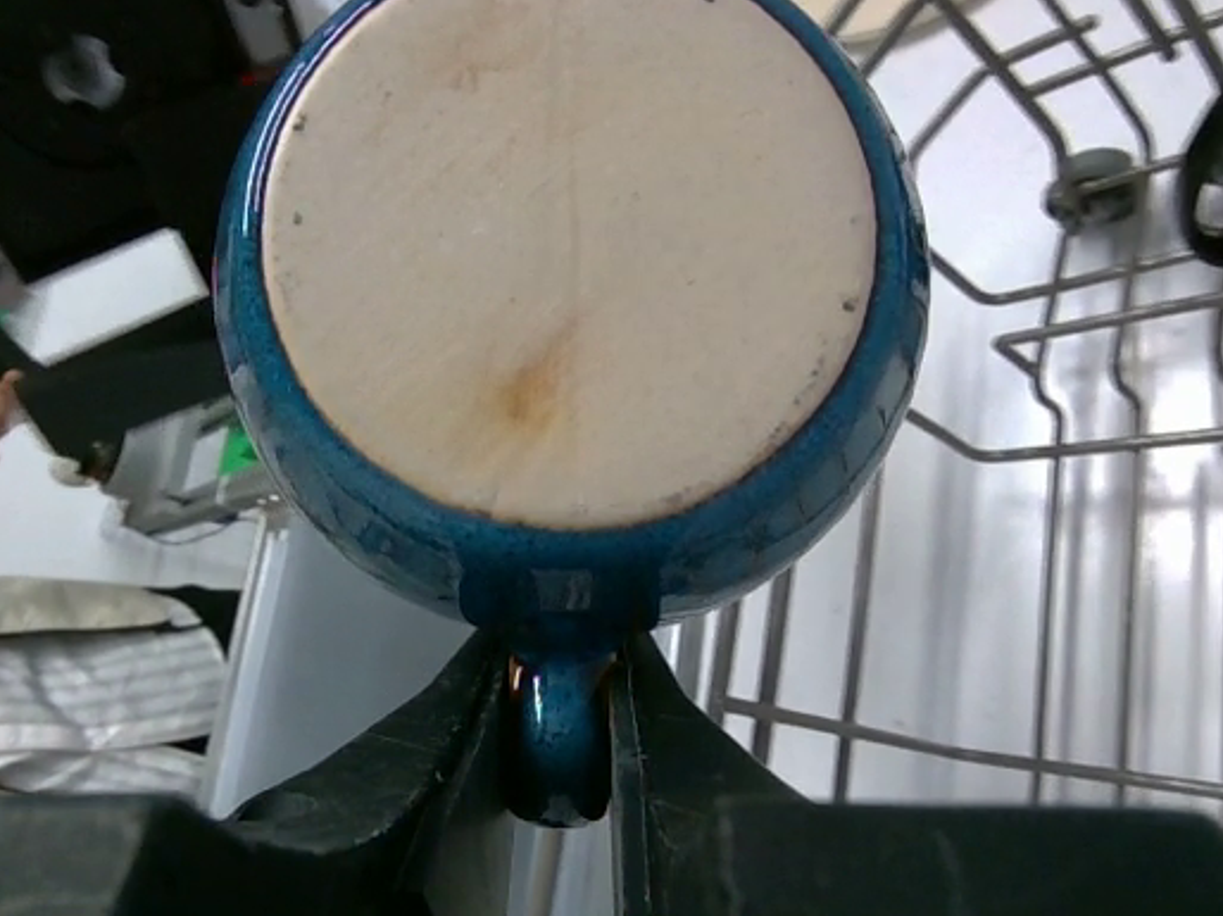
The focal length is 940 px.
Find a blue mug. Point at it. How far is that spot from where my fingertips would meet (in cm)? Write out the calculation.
Where the fingertips would meet: at (565, 635), depth ≈ 14.9 cm
Blue mug: at (572, 260), depth ≈ 9.6 cm
Forward = object depth − fingertip depth = 9.6 − 14.9 = -5.3 cm
Right of the fingertips ≈ 0.3 cm
Down from the fingertips ≈ -4.5 cm
Straight-line distance = √(forward² + right² + down²) = √((-5.3)² + 0.3² + (-4.5)²) = 7.0 cm
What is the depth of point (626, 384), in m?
0.10
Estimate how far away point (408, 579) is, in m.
0.10
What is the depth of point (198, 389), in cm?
21.7
